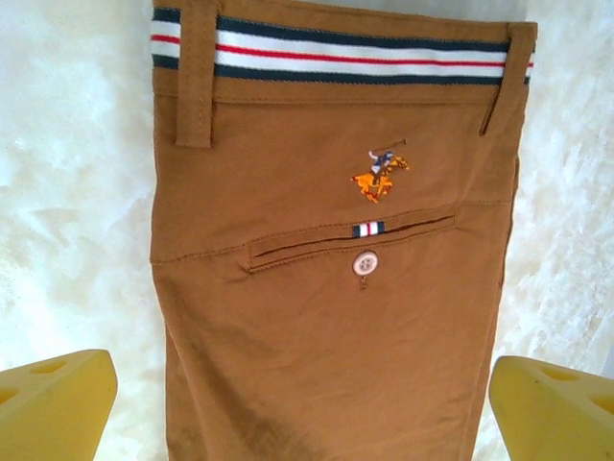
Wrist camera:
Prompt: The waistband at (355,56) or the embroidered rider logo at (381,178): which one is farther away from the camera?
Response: The embroidered rider logo.

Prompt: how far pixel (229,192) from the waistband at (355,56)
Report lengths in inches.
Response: 3.1 inches.

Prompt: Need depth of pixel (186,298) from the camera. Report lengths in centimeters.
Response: 17.6 centimeters.

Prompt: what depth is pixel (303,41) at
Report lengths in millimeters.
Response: 153 millimeters.

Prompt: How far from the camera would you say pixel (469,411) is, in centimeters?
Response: 31.5 centimeters.

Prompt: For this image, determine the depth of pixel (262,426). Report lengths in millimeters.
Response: 225 millimeters.

